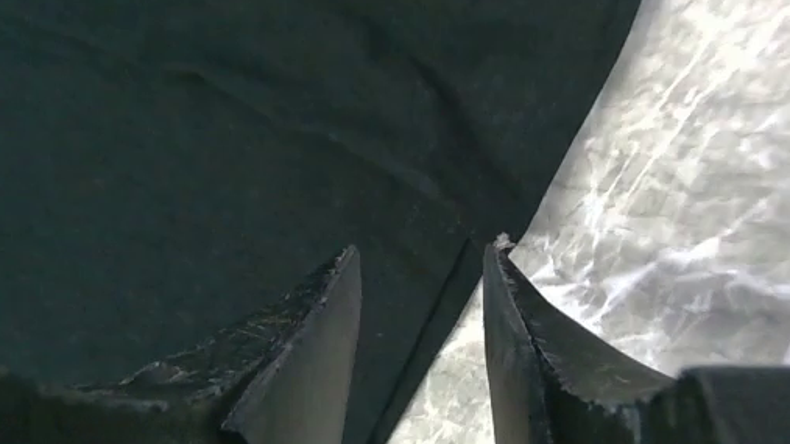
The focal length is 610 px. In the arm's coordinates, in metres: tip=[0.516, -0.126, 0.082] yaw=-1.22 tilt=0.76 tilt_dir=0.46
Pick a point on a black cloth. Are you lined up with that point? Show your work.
Black cloth: at (243, 49)
Going straight down, the gripper lands at: (446, 219)
Offset right in the picture ≈ -0.068 m
Offset up in the picture ≈ 0.058 m
Picture right, in the arm's axes = (cos(yaw), sin(yaw)) = (cos(-1.22), sin(-1.22)) = (0.344, -0.939)
Picture up, in the arm's axes = (-sin(yaw), cos(yaw)) = (0.939, 0.344)
Move = offset right * picture right + offset up * picture up = -0.068 * (0.344, -0.939) + 0.058 * (0.939, 0.344) = (0.031, 0.084) m
Goal = tip + move = (0.516, -0.126) + (0.031, 0.084) = (0.547, -0.042) m
Distance to move = sqrt(0.031^2 + 0.084^2) = 0.090 m
Lined up (within 0.02 m)? 0.090 >= 0.02, so no
